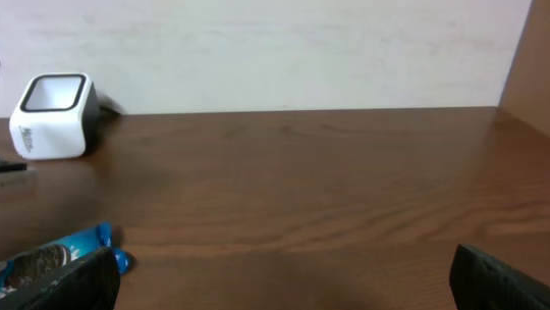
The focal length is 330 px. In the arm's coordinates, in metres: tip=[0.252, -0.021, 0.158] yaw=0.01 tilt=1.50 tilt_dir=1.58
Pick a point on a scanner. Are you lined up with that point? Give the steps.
Scanner: pixel (53, 114)
Going straight down, the gripper lands: below the image
Gap right in the image ≈ -0.289 m
Gap up in the image ≈ 0.325 m
Image right, in the arm's axes = (cos(yaw), sin(yaw)) = (cos(0.01), sin(0.01)) = (1.000, 0.010)
Image up, in the arm's axes = (-sin(yaw), cos(yaw)) = (-0.010, 1.000)
Move = gap right × image right + gap up × image up = -0.289 × (1.000, 0.010) + 0.325 × (-0.010, 1.000) = (-0.292, 0.322) m
Goal = tip + move = (0.252, -0.021) + (-0.292, 0.322) = (-0.040, 0.301) m
Distance to move = √((-0.292)² + 0.322²) = 0.435 m
Lined up (within 0.02 m)? 0.435 ≥ 0.02, so no
